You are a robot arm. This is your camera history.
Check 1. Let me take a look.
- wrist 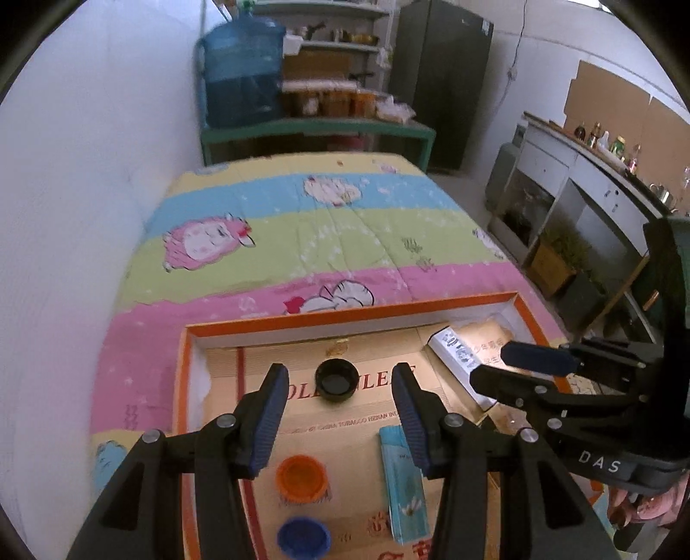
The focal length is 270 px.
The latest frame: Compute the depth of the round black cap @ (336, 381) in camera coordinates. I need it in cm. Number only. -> 18.2
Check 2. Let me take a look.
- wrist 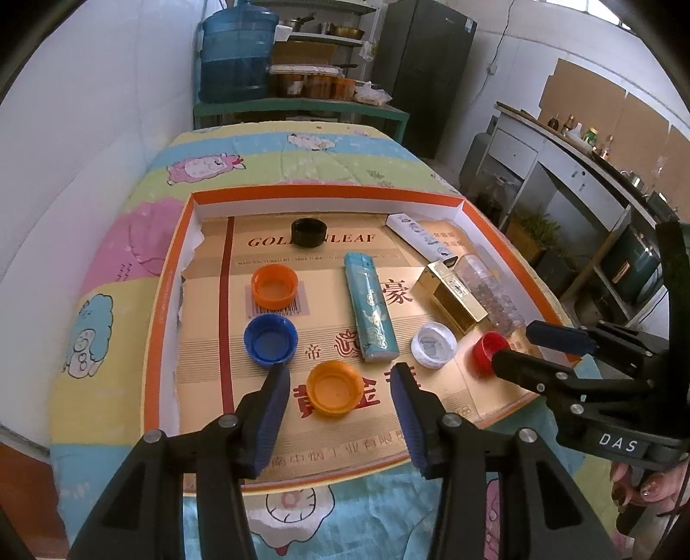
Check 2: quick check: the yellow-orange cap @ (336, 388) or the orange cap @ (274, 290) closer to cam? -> yellow-orange cap
